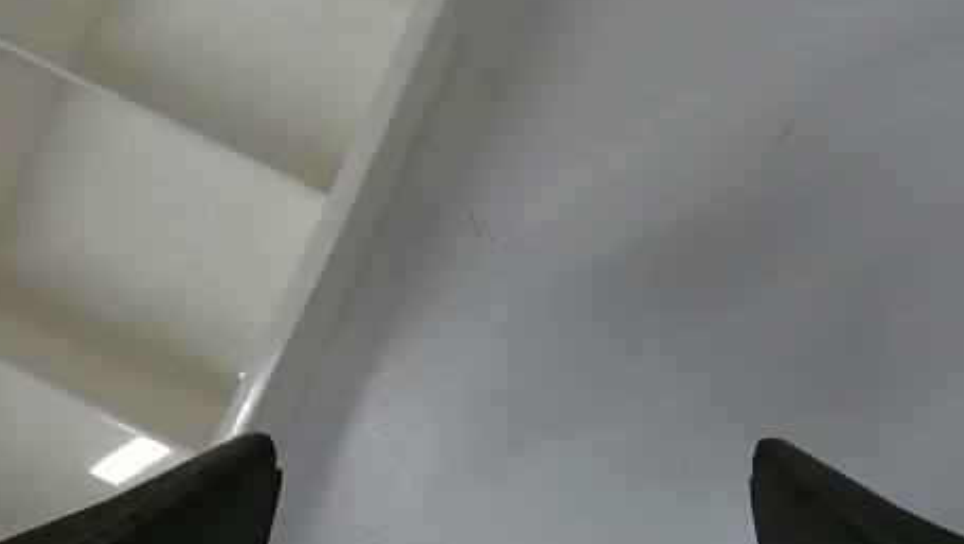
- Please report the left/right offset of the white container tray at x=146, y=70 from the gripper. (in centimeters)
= 14.0 left
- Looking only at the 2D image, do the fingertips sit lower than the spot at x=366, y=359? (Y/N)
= Y
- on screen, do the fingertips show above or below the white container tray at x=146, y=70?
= below
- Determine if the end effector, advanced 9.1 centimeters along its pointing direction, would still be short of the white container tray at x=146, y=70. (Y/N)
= Y
